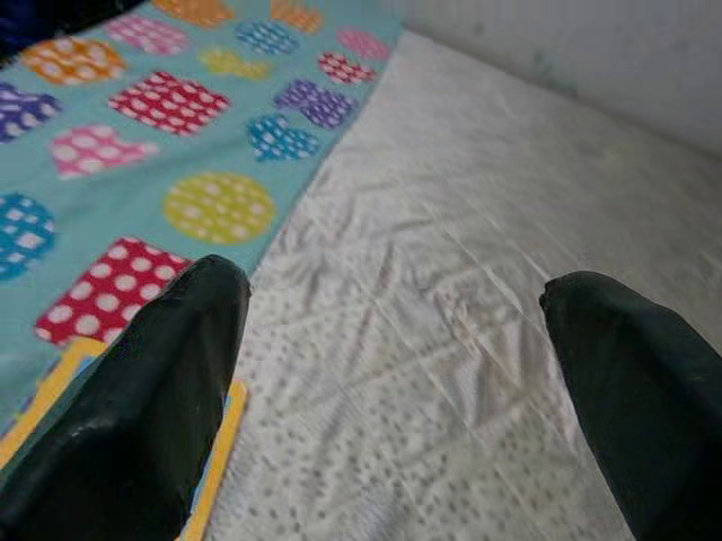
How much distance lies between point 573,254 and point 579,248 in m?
0.026

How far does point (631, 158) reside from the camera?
1167mm

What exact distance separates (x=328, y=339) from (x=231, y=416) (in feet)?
0.464

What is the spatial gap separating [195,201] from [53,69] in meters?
0.329

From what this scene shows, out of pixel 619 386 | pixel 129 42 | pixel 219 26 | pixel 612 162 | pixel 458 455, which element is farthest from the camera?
pixel 612 162

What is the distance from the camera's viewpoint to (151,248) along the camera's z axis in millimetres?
529

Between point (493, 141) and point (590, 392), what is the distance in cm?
97.7

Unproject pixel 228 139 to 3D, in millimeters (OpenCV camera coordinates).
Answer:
(-206, -197, 703)

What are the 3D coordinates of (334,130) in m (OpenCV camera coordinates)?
(-0.050, -0.245, 0.819)

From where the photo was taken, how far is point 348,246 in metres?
0.636

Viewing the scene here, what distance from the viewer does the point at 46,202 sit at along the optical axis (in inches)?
20.78

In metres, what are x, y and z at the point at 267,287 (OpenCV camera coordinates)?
(-0.113, 0.025, 0.547)

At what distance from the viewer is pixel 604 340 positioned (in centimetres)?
8.0

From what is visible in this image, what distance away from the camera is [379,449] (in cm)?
45.6

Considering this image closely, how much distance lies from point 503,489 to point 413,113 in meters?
0.741

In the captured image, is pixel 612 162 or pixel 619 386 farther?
pixel 612 162

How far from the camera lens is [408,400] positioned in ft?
1.648

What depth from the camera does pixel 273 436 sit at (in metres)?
0.435

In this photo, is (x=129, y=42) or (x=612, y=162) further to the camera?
(x=612, y=162)

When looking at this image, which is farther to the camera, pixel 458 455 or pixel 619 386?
pixel 458 455

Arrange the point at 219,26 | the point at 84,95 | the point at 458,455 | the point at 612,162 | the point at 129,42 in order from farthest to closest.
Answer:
the point at 612,162 > the point at 219,26 > the point at 129,42 > the point at 84,95 > the point at 458,455

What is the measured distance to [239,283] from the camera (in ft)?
0.314

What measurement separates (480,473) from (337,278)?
0.275 meters
